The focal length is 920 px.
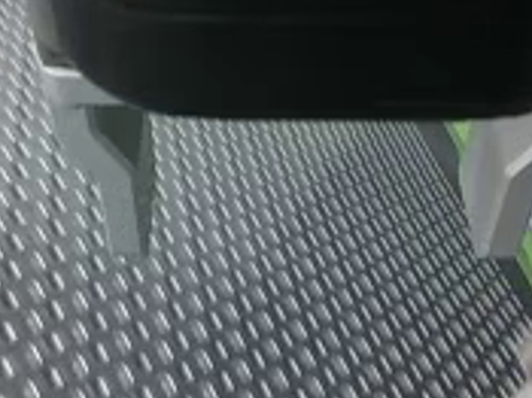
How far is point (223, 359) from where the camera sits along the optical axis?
425mm

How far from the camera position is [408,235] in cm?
62.5

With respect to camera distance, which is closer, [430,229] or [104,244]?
[104,244]

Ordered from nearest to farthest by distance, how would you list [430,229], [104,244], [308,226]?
[104,244] < [308,226] < [430,229]

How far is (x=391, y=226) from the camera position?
0.623 metres

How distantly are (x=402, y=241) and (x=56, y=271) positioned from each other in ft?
0.880

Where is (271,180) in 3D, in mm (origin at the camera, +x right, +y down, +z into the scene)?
(4, -12, 593)

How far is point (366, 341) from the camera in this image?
0.495 meters

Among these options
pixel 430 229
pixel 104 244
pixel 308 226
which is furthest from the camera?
pixel 430 229

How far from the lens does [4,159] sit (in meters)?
0.471

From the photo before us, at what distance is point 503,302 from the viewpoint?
0.610m

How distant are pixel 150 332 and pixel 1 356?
7.5 centimetres

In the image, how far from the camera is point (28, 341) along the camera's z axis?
37.5 centimetres

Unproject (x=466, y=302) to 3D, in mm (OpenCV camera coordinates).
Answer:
(126, 65, 587)

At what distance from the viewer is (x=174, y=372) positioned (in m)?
0.403

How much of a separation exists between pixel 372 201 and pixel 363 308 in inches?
5.30

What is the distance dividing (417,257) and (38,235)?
0.268 meters

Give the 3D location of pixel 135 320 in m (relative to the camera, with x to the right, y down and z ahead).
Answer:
(-0.059, 0.055, 0.418)

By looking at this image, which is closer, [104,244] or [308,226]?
[104,244]

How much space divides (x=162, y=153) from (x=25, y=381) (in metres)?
0.221

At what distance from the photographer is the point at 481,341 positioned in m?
0.554

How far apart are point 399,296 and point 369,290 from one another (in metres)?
0.022
